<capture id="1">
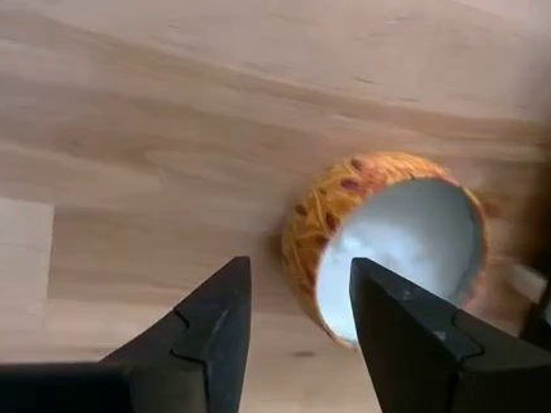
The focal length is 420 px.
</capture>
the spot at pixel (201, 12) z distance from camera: 4.9 inches
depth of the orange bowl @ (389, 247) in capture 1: 5.4 inches
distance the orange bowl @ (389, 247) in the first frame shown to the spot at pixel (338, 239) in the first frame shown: 0.8 inches
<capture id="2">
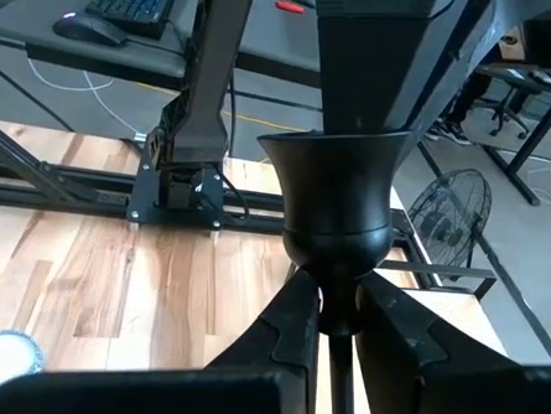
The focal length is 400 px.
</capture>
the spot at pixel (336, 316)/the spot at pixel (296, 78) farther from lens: The spot at pixel (296, 78)
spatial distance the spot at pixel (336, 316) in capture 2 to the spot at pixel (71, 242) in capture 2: 19.3 inches
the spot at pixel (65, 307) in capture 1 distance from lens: 5.6 inches
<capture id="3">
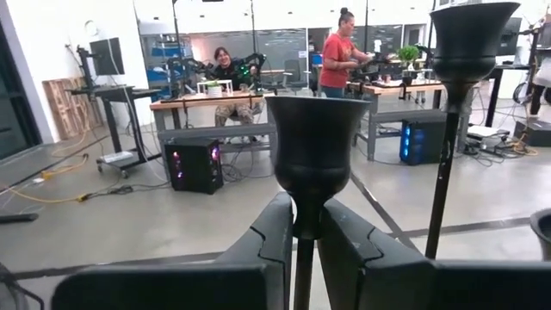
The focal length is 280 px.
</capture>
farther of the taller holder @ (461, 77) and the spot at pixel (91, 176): The spot at pixel (91, 176)
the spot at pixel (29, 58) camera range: 158.5 inches
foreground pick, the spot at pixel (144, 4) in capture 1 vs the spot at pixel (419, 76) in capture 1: The spot at pixel (144, 4) in capture 1
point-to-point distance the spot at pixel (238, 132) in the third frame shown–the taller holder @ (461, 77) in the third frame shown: 111.5 inches
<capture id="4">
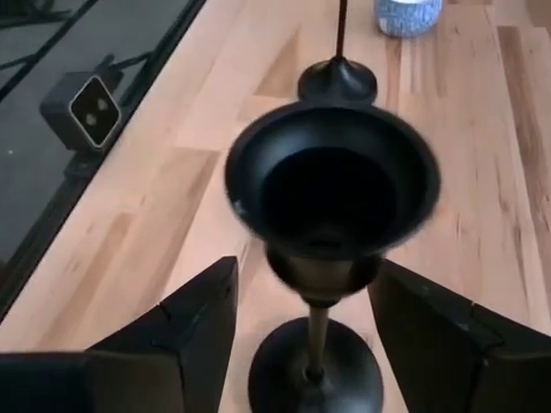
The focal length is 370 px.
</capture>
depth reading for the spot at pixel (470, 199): 10.0 inches
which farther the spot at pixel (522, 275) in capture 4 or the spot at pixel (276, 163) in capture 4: The spot at pixel (522, 275) in capture 4
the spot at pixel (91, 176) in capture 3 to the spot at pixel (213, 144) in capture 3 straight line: 65.8 inches
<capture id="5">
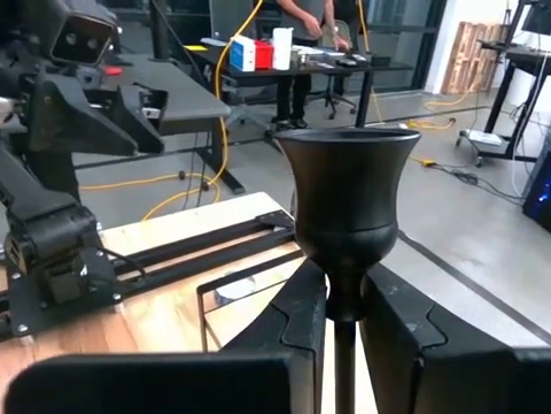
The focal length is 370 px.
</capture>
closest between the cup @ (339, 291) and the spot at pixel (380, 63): The cup @ (339, 291)
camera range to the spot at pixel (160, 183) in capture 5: 101.4 inches
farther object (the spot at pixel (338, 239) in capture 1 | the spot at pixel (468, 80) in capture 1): The spot at pixel (468, 80) in capture 1
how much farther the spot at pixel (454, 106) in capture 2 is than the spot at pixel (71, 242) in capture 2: 106.1 inches
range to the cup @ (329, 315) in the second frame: 3.7 inches
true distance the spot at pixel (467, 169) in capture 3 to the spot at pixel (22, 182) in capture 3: 194.2 inches
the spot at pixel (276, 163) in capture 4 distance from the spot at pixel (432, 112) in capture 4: 10.4 inches
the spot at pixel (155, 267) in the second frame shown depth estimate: 20.1 inches
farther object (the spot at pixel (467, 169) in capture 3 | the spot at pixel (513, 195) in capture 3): The spot at pixel (467, 169) in capture 3
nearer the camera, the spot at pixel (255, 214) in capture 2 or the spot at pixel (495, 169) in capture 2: The spot at pixel (255, 214) in capture 2
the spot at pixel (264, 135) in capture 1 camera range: 5.6 inches
